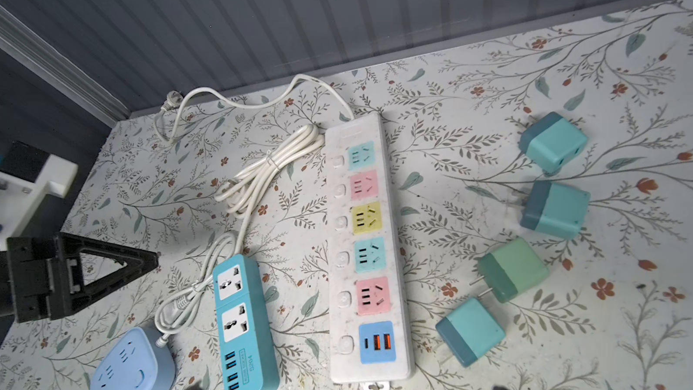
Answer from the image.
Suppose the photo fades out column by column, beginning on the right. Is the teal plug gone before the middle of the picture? yes
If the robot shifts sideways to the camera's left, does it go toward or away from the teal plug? away from
